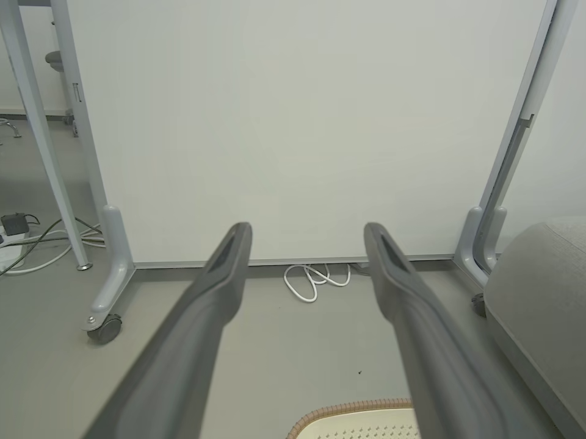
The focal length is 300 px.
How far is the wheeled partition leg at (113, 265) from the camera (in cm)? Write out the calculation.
True size ≈ 28.0 cm
Edge pixels: (101, 342), (122, 217)
Size in pixels = √((122 − 101)² + (342 − 217)²) = 127 px
Depth = focal length × true size / size in pixels = 300 × 28.0 / 127 = 66.1 cm
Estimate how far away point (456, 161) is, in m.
0.76
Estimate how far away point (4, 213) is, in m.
1.12
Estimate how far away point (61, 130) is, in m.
2.30
